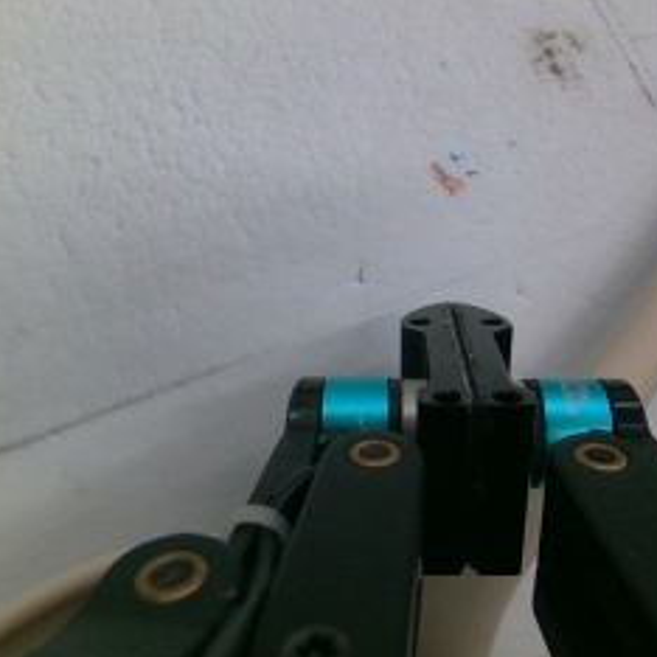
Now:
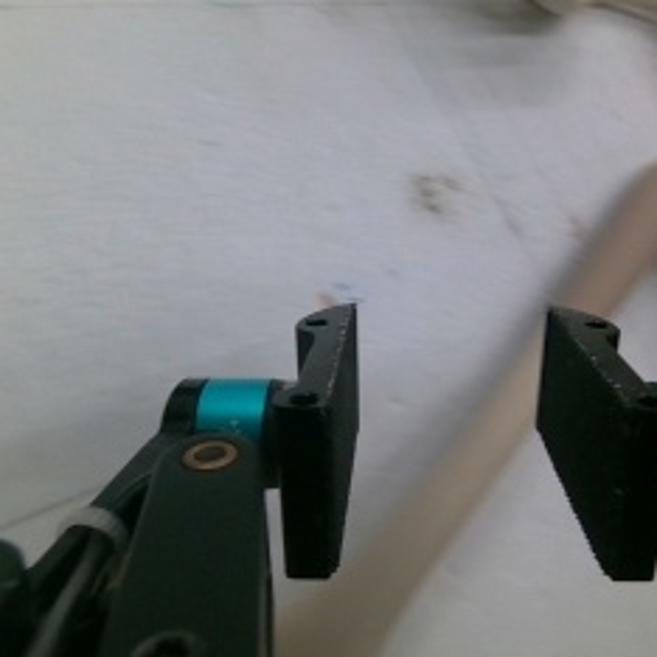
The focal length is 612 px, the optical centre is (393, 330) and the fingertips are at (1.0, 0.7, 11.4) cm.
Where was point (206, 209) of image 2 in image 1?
[295, 62]
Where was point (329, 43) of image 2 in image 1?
out of view
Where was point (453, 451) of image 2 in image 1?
[590, 353]
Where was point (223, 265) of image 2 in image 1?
[319, 129]
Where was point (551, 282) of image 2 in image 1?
out of view
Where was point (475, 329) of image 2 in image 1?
[611, 215]
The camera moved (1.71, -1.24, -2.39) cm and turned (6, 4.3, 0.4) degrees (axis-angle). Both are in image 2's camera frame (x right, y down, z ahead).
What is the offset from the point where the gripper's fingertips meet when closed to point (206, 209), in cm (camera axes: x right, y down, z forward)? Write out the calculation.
In image 1: (295, 62)
Lens distortion: small
Without the rotation = (295, 62) rotated by (-6, -4.3, -0.4) degrees = (250, 133)
Disparity in y = 133 - 209 = -76 px
Pixels from centre = 133 - 330 = -197 px
Depth = (focal length × move down - pixels from centre × move ahead) / disparity = (612 × (-1.24) - (-197) × (-2.39)) / (-76) = (-758.88 - 470.83) / (-76) = -1229.71 / (-76) = 16.2 cm
Right of the camera = (x - centre x) × depth / focal length = (206 - 393) × 16.2 / 612 = -5.0 cm
Down from the camera = (y - centre y) × depth / focal length = (209 - 330) × 16.2 / 612 = -3.2 cm
From the fingertips = (right, down, depth) - fingertips = (-5.0, -3.2, 16.2) - (1.0, 0.7, 11.4) = (-6.0, -3.9, 4.8) cm
Between the fingers? no
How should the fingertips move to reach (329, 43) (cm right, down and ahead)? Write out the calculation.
In image 1: out of view, so can't triangulate
Estimated depth ≈ 19.8 cm
Right of the camera = (x - centre x) × depth / focal length = (329 - 393) × 19.8 / 612 = -2.1 cm
Down from the camera = (y - centre y) × depth / focal length = (43 - 330) × 19.8 / 612 = -9.3 cm
From the fingertips = (right, down, depth) - fingertips = (-2.1, -9.3, 19.8) - (1.0, 0.7, 11.4) = (-3.1, -10.0, 8.4) cm
Between the fingers? no
